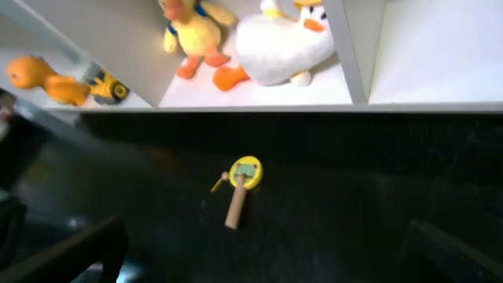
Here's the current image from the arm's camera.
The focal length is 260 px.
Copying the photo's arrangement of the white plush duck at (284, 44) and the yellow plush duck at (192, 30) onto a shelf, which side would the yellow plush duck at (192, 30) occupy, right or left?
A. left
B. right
A

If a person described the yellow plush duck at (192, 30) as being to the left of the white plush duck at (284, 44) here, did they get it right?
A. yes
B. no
A

